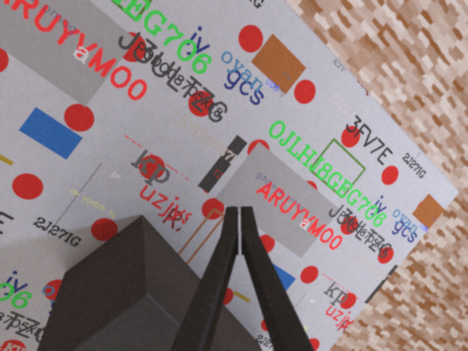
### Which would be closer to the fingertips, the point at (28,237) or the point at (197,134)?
the point at (197,134)

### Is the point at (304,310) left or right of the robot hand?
right

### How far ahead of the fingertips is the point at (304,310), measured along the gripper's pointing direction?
approximately 5.0 cm

